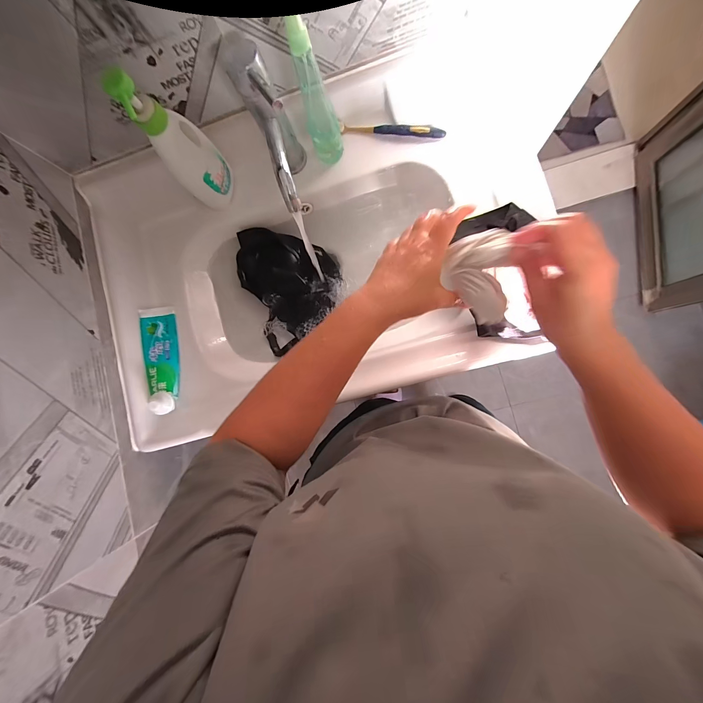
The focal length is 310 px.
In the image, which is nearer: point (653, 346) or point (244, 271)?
point (244, 271)

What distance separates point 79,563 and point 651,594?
55.5cm

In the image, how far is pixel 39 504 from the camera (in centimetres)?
35.6

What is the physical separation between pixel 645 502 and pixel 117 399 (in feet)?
2.189

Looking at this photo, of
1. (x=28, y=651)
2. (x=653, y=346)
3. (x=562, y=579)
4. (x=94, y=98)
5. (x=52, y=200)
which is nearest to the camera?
(x=562, y=579)

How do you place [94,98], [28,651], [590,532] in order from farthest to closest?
1. [94,98]
2. [28,651]
3. [590,532]

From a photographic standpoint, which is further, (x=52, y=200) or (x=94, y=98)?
(x=52, y=200)

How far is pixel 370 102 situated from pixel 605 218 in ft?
3.754

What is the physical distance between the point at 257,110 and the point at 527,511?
0.505 meters

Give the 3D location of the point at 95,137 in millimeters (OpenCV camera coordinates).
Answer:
(-381, -319, 458)

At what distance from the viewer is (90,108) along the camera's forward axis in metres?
0.417

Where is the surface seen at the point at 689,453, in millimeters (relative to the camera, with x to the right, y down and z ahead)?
(277, 83, 255)

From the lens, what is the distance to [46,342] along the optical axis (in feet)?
1.334

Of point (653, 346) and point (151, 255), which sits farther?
point (653, 346)

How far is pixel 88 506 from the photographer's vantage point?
408mm

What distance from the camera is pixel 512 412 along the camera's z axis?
3.941ft

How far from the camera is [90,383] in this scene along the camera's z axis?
0.451 m

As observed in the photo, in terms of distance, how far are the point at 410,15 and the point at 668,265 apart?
122.8 centimetres

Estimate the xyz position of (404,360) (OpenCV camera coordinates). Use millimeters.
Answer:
(81, 13, 474)

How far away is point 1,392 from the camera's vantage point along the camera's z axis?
34.5cm

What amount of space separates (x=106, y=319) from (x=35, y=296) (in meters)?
0.101

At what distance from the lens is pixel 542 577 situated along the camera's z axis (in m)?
0.157

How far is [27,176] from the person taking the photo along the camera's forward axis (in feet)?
1.433
